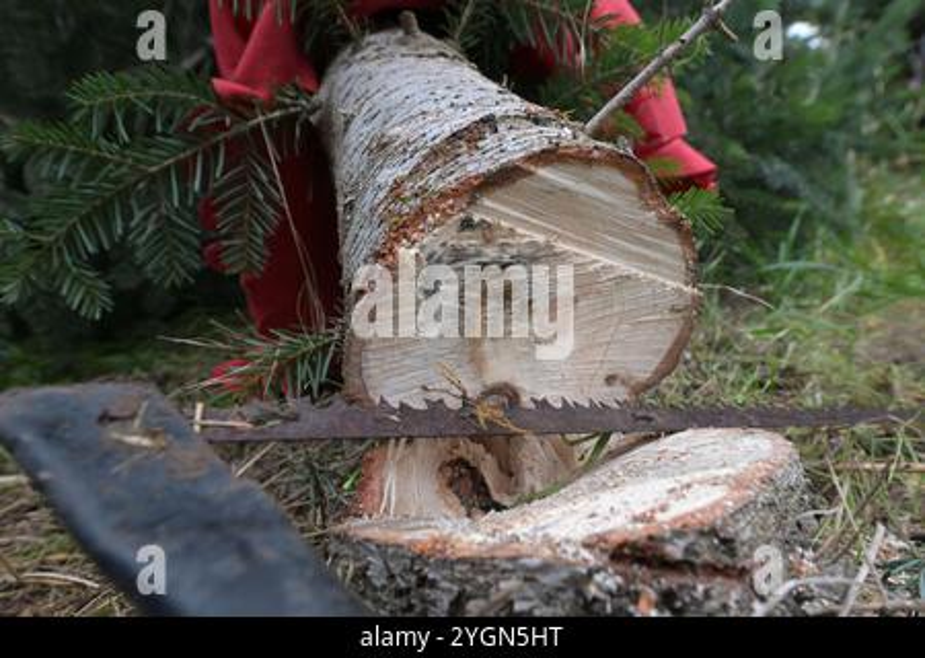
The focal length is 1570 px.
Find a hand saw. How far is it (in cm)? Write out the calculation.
Position in the image: (508, 422)
Edges: (194, 422), (921, 416)
Span in the image = sqrt((921 - 194)^2 + (422 - 416)^2) = 727 px
Actual span ≈ 32.0 cm
Depth = focal length * actual span / span in the image = 1570 * 32.0 / 727 = 69.1 cm
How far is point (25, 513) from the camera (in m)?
0.940
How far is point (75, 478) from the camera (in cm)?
60.7
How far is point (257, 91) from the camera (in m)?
0.914
